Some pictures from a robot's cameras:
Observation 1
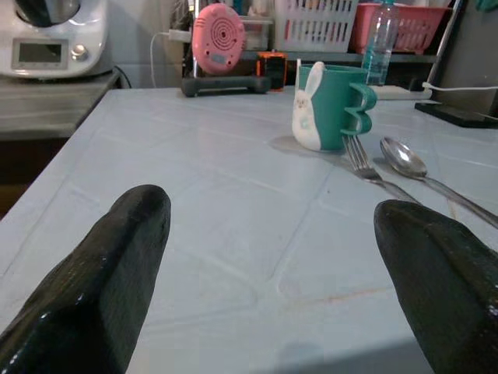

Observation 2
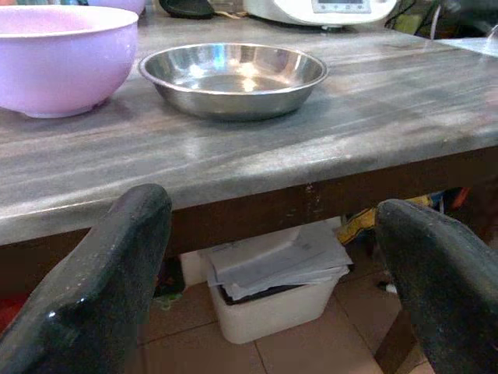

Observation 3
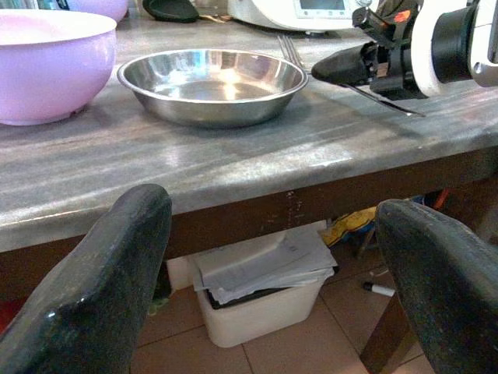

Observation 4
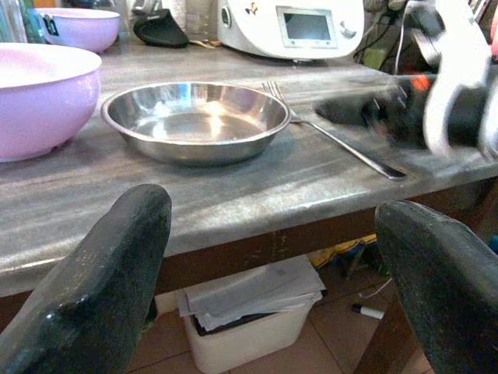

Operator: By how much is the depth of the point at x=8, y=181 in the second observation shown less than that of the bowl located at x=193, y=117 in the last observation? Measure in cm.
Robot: 12.9
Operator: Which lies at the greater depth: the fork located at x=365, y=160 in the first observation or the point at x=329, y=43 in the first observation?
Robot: point at x=329, y=43 in the first observation
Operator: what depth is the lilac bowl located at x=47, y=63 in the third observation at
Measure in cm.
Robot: 18.8
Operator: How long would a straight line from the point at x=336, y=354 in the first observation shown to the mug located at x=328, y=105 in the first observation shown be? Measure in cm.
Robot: 26.2
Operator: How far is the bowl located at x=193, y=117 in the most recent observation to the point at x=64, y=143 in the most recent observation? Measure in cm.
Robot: 11.4
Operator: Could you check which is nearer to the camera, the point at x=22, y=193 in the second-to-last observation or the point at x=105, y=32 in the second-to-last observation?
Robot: point at x=22, y=193 in the second-to-last observation
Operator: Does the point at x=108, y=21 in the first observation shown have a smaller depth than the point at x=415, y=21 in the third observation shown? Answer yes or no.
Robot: no
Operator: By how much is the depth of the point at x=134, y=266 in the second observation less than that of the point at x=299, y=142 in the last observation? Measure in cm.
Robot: 22.0
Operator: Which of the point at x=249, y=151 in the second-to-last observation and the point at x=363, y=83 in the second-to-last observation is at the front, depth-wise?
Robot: point at x=249, y=151 in the second-to-last observation
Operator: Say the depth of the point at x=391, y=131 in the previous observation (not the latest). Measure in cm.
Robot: 25.0
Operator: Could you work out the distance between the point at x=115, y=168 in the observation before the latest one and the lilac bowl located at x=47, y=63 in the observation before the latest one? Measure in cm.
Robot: 7.3
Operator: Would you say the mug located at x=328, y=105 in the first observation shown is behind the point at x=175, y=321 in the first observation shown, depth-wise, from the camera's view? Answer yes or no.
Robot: yes
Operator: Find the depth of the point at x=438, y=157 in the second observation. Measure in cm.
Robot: 23.3
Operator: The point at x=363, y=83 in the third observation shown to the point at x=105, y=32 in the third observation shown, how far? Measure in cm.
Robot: 21.0
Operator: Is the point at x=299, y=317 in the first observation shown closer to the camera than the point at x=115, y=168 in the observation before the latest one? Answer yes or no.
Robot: yes
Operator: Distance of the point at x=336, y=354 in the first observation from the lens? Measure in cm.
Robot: 14.7
